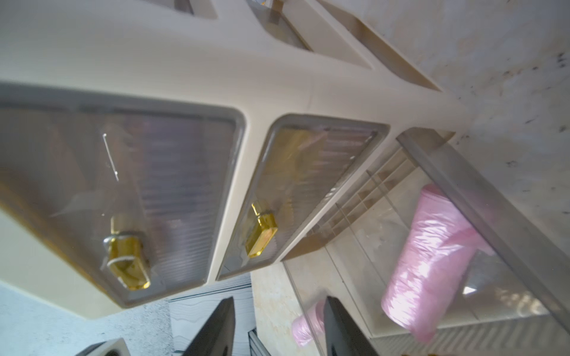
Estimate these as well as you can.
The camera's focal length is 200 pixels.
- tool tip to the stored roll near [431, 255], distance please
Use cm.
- 9.9 centimetres
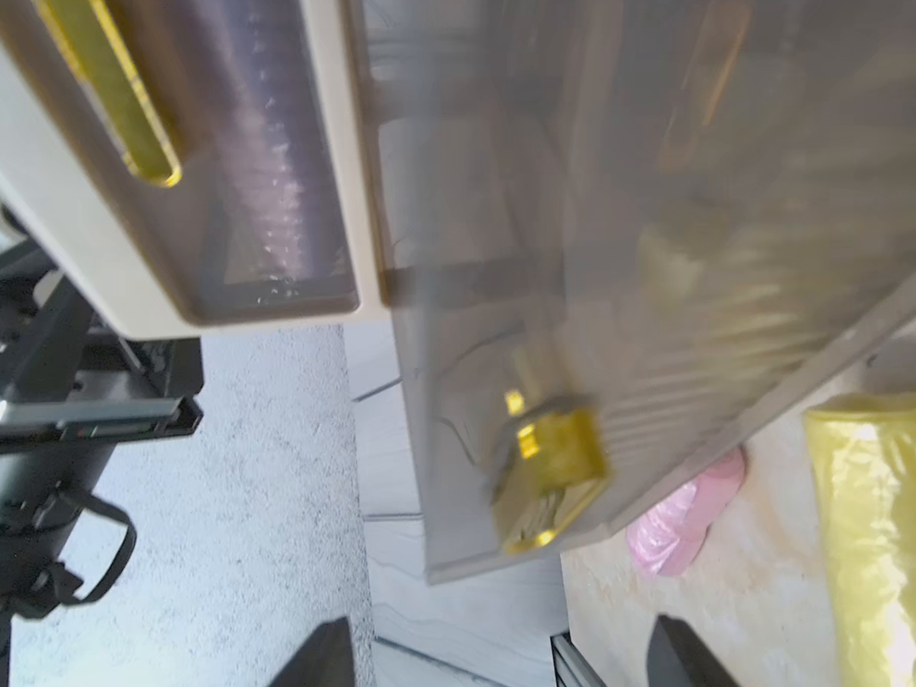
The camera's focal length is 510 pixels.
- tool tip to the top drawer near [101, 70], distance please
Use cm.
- 14.9 centimetres
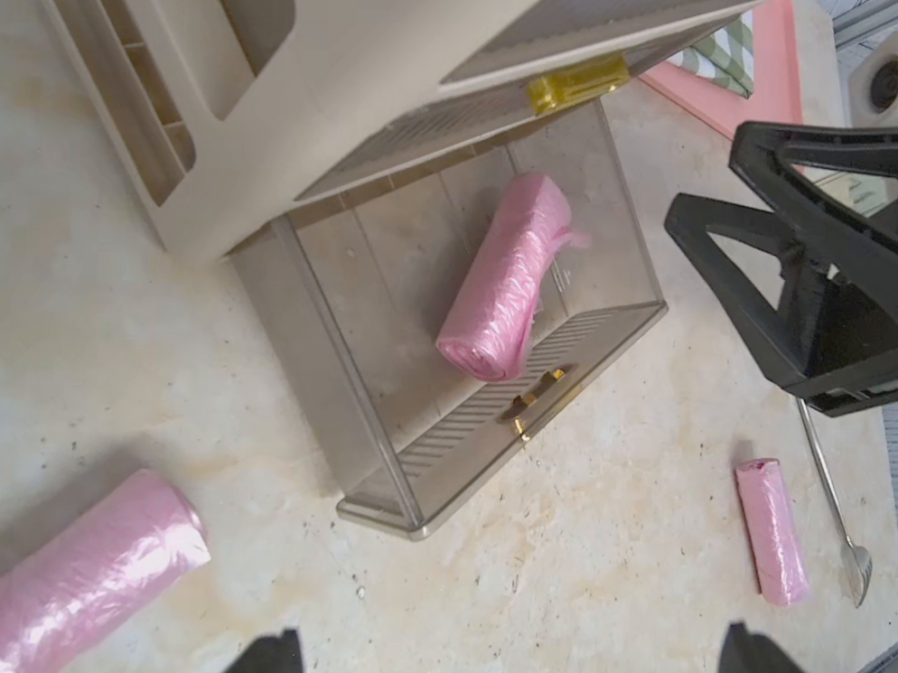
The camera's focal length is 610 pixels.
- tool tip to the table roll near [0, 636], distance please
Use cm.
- 16.1 centimetres
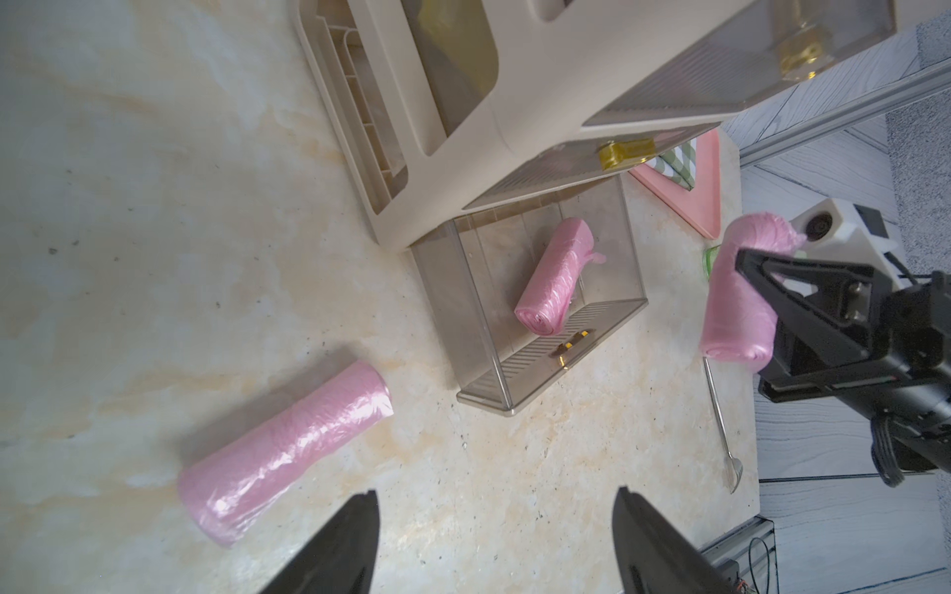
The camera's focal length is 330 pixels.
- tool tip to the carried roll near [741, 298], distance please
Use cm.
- 20.1 centimetres
